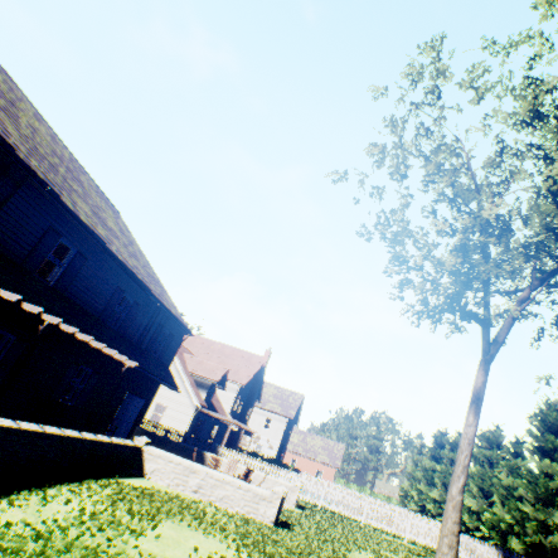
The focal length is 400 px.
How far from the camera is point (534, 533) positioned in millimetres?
28629

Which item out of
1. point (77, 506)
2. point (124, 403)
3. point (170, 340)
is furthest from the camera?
point (170, 340)

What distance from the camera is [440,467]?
5117 cm

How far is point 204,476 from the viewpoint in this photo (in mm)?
14092

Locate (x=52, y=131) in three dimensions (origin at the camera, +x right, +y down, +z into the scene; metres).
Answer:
(-10.11, -6.74, 19.41)

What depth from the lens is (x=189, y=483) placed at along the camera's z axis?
1408cm

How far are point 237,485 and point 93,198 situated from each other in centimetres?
1436

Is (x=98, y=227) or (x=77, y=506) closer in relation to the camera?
(x=77, y=506)

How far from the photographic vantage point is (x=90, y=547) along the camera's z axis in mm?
7476

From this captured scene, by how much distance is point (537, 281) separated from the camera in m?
18.5

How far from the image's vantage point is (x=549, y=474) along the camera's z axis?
100 feet

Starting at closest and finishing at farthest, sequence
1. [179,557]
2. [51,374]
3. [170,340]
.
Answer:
[179,557]
[51,374]
[170,340]

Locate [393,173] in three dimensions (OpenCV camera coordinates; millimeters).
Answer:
(4997, -4574, 16668)

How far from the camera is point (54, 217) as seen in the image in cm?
1488

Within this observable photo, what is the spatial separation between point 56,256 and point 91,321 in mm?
3134

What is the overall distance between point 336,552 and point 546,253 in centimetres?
1768

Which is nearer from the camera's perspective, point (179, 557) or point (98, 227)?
point (179, 557)

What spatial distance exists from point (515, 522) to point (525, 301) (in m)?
23.0

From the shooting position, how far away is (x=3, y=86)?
15.3m

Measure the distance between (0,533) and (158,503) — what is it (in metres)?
4.42

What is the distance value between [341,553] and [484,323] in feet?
35.4

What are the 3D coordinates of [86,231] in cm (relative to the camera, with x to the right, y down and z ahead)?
(-705, -184, 1602)

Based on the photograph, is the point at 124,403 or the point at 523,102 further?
the point at 124,403
